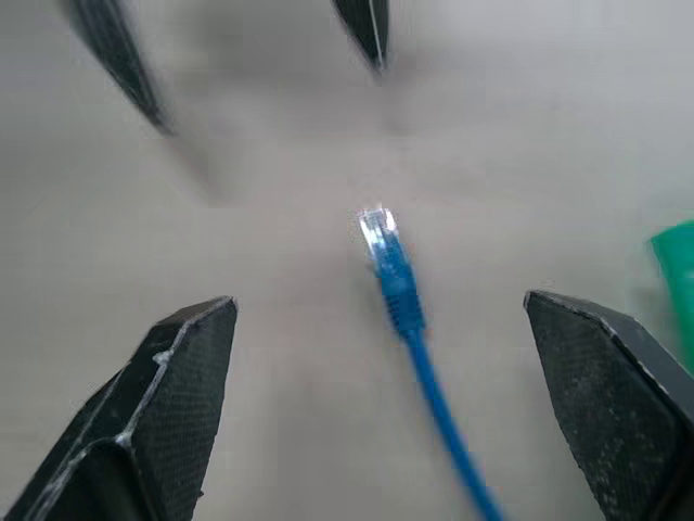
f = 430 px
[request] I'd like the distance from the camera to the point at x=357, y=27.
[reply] Somewhere near 13 centimetres.
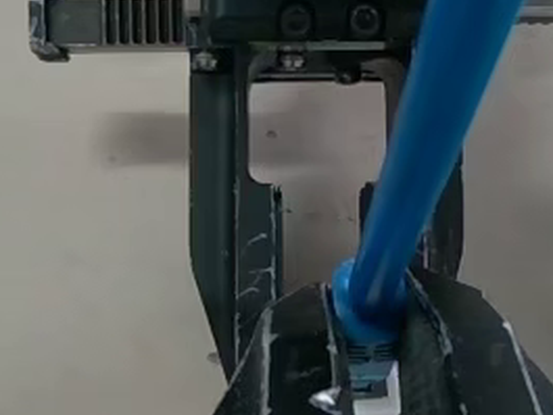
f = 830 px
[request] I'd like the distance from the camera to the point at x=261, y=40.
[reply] Somewhere near 12 centimetres.
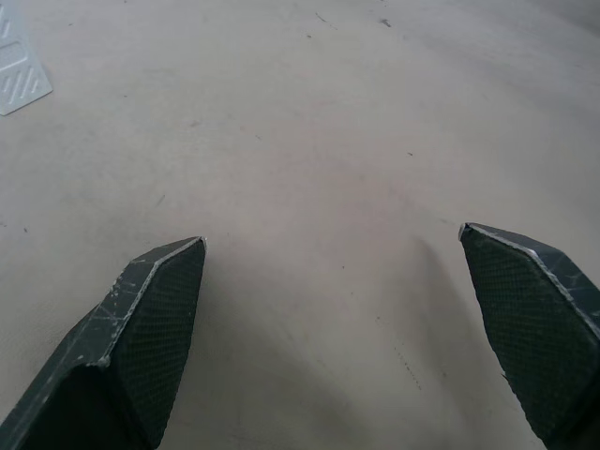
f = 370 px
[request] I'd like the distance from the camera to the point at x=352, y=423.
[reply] Somewhere near 9 centimetres.
